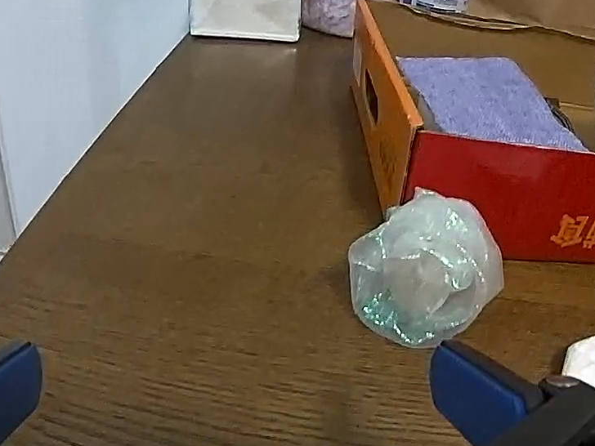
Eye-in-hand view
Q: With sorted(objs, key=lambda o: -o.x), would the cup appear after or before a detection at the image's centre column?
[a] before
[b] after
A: a
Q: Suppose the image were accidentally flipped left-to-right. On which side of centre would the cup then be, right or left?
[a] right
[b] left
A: b
